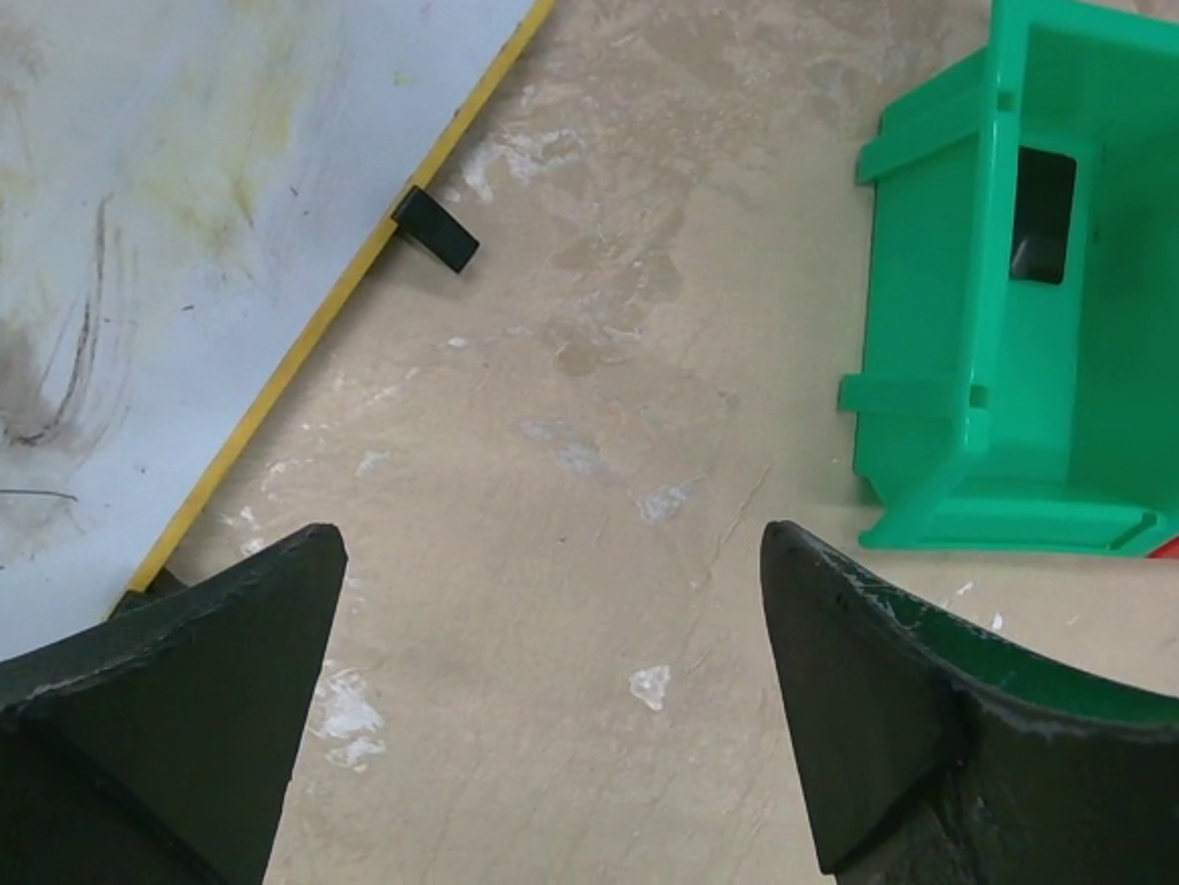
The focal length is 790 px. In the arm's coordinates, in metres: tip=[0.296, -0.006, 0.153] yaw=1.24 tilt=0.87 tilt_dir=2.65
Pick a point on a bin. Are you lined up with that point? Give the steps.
Bin: at (1036, 396)
Where the gripper would land, going straight down: (491, 483)
Error right in the picture ≈ 0.227 m
Error up in the picture ≈ 0.035 m
Picture right, in the arm's axes = (cos(yaw), sin(yaw)) = (cos(1.24), sin(1.24)) = (0.325, 0.946)
Picture up, in the arm's axes = (-sin(yaw), cos(yaw)) = (-0.946, 0.325)
Move = error right × picture right + error up × picture up = 0.227 × (0.325, 0.946) + 0.035 × (-0.946, 0.325) = (0.041, 0.226) m
Target = tip + move = (0.296, -0.006) + (0.041, 0.226) = (0.337, 0.220) m
Distance to move = √(0.041² + 0.226²) = 0.230 m
Lined up (within 0.02 m)? 0.230 ≥ 0.02, so no
